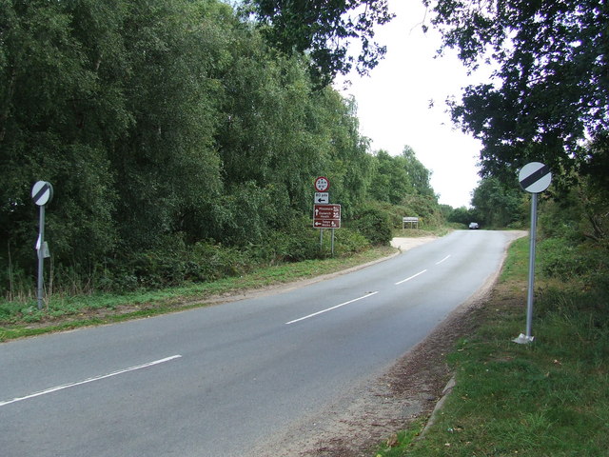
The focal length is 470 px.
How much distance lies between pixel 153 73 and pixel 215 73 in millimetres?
7191

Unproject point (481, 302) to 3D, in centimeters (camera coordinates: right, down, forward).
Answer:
(485, 203, 1278)

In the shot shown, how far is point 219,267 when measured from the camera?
16844 millimetres

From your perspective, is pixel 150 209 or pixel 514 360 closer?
pixel 514 360

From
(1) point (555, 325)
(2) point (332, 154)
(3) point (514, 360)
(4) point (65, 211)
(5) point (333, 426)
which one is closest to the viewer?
(5) point (333, 426)

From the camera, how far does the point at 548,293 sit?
10883 millimetres

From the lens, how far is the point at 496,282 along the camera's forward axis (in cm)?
1694

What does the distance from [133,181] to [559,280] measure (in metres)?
14.0

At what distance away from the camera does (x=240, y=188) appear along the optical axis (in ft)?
67.2

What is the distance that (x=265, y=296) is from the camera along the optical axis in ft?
46.3

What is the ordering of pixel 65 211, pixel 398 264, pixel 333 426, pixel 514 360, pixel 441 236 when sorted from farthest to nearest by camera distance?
pixel 441 236, pixel 398 264, pixel 65 211, pixel 514 360, pixel 333 426

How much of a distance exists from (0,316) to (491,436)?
9.85 meters

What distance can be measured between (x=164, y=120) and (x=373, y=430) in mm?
12482

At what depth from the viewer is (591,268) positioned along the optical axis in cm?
1464

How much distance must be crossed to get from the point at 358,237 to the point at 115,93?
61.4 ft

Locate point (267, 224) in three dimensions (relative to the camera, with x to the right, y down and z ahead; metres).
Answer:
(-1.99, -0.23, 25.33)

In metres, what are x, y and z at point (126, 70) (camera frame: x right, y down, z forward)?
(-4.99, -4.41, 13.02)

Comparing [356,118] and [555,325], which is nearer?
[555,325]

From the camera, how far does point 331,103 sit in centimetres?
3409

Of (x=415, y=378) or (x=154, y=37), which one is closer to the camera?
(x=415, y=378)

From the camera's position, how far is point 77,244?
12.9 meters

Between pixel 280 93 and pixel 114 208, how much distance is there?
10585mm

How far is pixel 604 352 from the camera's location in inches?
251
